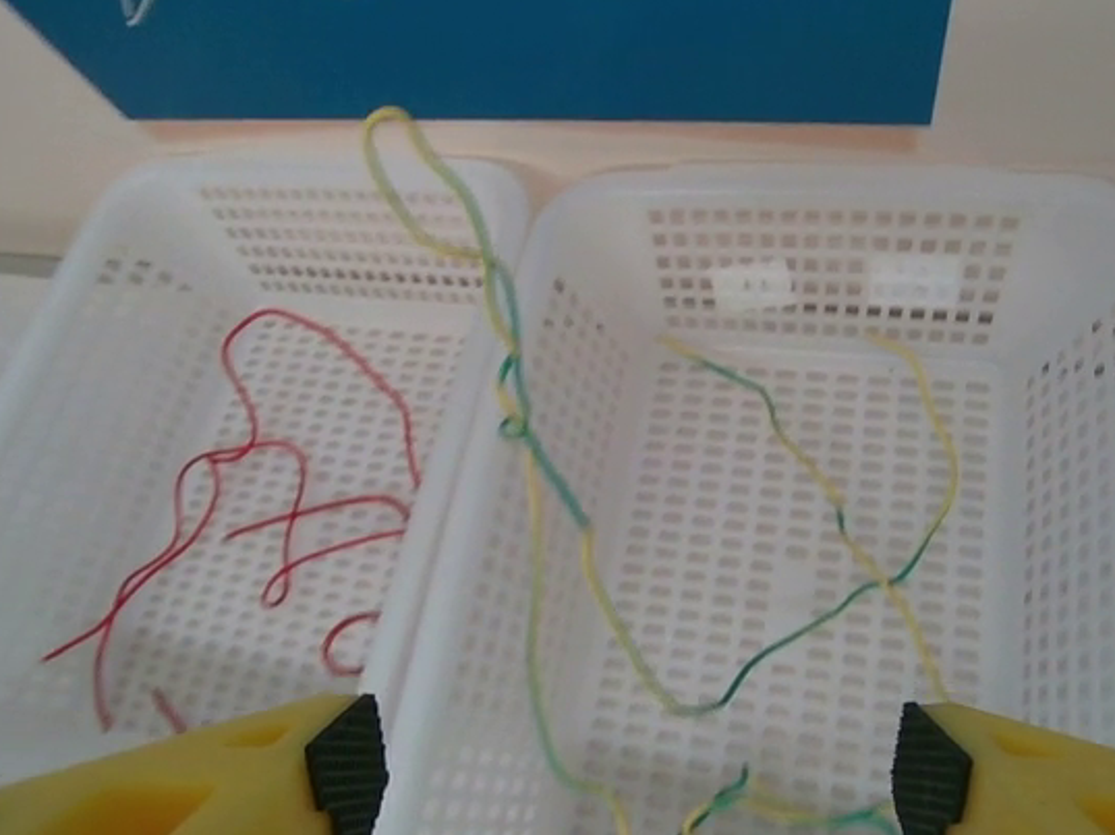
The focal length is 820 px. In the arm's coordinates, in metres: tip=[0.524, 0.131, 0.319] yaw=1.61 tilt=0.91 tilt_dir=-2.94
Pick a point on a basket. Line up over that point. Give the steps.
Basket: pixel (1026, 284)
Going straight down, the gripper lands at: (764, 794)
Error right in the image: about 0.130 m
Error up in the image: about 0.209 m
Image right, in the arm's axes = (cos(yaw), sin(yaw)) = (cos(1.61), sin(1.61)) = (-0.039, 0.999)
Image up, in the arm's axes = (-sin(yaw), cos(yaw)) = (-0.999, -0.039)
Move = error right * image right + error up * image up = 0.130 * (-0.039, 0.999) + 0.209 * (-0.999, -0.039) = (-0.214, 0.122) m
Target = tip + move = (0.524, 0.131) + (-0.214, 0.122) = (0.310, 0.253) m
Length of the move = sqrt((-0.214)^2 + 0.122^2) = 0.246 m
Lined up before moving (within 0.02 m)? 0.246 >= 0.02, so no
